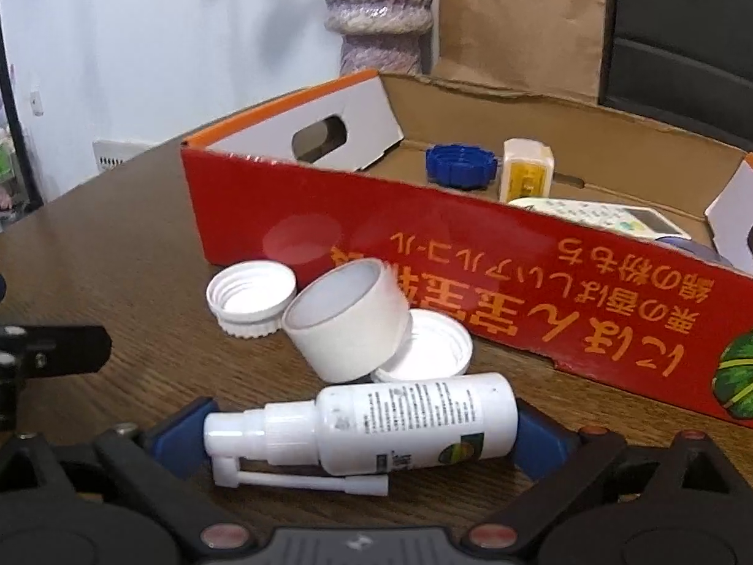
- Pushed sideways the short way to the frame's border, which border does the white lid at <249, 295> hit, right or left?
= left
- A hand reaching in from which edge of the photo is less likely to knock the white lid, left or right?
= right
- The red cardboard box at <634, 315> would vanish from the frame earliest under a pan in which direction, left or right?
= left
